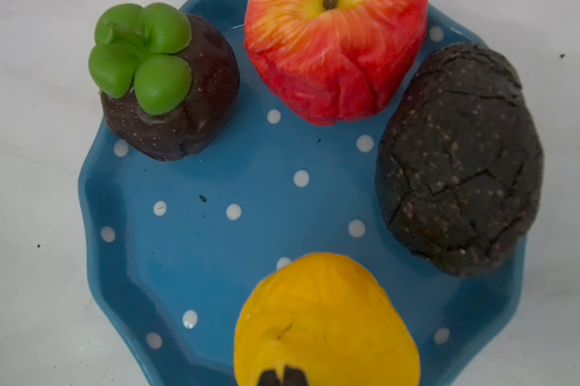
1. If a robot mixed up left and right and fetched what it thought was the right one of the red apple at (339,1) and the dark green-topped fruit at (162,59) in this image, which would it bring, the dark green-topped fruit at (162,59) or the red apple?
The dark green-topped fruit
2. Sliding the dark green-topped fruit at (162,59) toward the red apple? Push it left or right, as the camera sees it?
Right
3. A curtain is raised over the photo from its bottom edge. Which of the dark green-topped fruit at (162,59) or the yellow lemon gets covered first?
The yellow lemon
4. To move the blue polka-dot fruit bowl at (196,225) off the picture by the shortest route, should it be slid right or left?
Left
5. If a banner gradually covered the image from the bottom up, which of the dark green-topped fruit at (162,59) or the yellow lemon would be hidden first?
The yellow lemon
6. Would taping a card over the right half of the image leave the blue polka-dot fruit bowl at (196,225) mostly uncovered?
Yes
